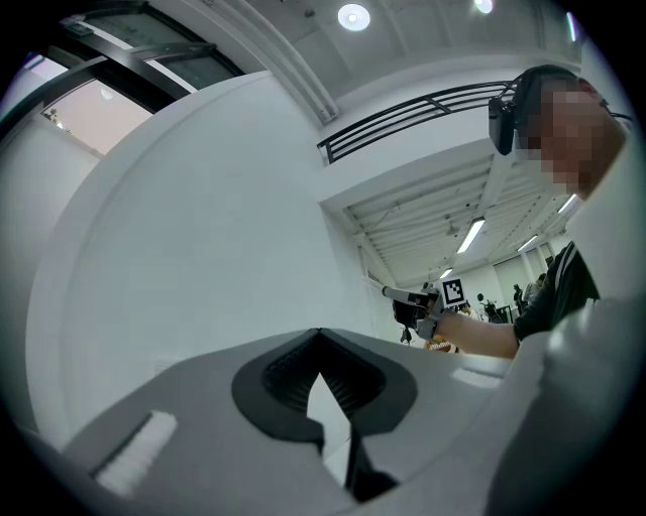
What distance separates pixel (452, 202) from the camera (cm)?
Approximately 170.9 centimeters.
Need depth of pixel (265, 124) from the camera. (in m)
Approximately 0.917 meters.
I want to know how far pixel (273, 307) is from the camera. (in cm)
Approximately 59.8 centimeters.
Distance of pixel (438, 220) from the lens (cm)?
Approximately 209.5 centimeters.
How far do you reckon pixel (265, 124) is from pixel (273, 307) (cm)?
Approximately 130.5 centimeters.
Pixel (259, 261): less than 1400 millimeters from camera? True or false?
True.
